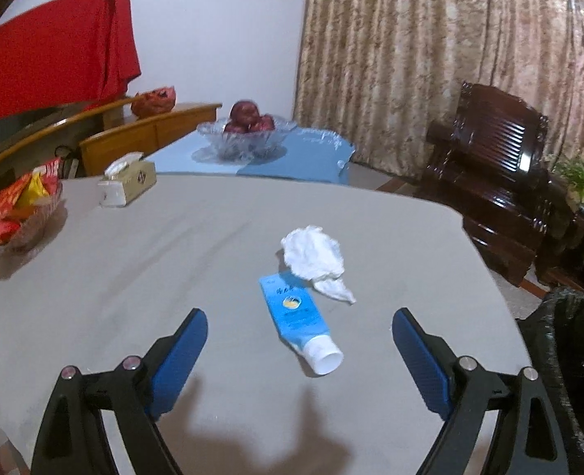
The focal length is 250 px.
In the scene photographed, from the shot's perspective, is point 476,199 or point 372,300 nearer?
point 372,300

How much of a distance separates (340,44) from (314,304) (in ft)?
7.89

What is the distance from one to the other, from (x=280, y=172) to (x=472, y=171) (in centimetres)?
152.1

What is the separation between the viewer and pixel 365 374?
195 mm

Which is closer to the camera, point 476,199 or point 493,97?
point 476,199

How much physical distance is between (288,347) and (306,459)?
0.346 ft

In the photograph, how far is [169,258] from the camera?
0.31 metres

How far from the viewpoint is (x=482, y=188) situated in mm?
1077

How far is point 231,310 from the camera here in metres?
0.25

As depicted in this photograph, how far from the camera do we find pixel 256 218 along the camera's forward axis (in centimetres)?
39.4

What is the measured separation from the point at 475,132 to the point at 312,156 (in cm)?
142.9

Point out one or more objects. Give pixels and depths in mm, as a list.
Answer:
- grey table (134, 272): 281 mm
- blue tube (298, 321): 237 mm
- crumpled tissue (315, 256): 289 mm

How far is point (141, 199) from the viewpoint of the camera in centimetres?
44.7

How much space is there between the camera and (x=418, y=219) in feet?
1.39

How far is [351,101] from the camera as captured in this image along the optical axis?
6.559 feet

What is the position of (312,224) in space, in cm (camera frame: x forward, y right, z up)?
(38.5, 3.1, 1.9)

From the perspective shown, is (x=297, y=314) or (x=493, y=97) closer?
(x=297, y=314)

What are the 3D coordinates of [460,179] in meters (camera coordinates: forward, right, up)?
(1.103, 0.886, 0.314)
